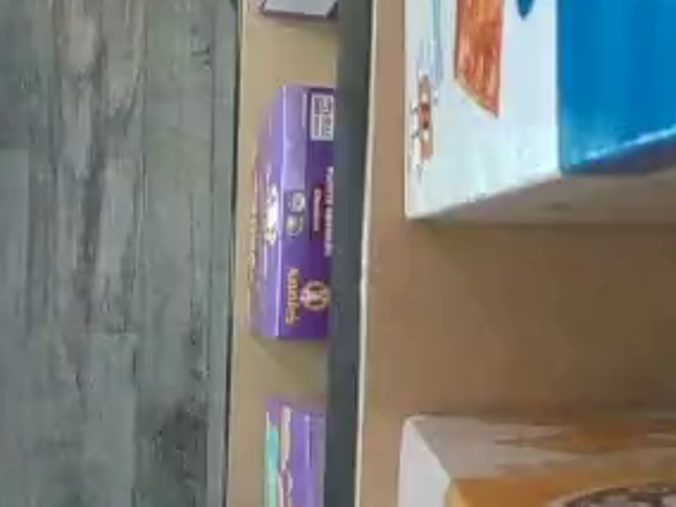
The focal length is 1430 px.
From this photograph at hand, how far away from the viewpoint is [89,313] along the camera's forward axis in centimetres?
103.7

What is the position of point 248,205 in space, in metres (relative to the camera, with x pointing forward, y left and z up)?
(0.966, 0.059, 0.032)

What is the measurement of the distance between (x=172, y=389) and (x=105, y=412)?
4.8 centimetres

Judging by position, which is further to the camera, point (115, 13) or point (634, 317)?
point (115, 13)

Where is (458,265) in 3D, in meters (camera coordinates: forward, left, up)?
(0.333, -0.028, -0.003)

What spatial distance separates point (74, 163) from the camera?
1040 mm

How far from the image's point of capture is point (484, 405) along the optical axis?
333mm

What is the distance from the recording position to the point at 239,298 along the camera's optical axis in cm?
99.1

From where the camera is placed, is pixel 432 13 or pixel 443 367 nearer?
pixel 432 13

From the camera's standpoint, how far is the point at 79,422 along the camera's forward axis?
1033mm

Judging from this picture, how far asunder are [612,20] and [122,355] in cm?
88.8

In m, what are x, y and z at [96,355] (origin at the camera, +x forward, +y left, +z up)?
(1.036, 0.168, -0.072)

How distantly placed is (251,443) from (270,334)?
20.3 cm

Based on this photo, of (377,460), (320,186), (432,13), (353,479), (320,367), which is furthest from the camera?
(320,367)

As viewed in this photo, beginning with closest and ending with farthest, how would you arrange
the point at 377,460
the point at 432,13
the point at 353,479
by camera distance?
the point at 432,13
the point at 377,460
the point at 353,479

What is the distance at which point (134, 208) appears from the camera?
3.424 feet

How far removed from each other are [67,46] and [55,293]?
0.570ft

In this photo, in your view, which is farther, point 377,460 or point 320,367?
point 320,367

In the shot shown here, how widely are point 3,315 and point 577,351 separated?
0.75 m

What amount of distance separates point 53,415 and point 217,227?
0.565ft

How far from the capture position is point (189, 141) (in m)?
1.05

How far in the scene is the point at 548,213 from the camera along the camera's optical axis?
28.7cm

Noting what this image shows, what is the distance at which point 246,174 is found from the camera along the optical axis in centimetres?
98.0
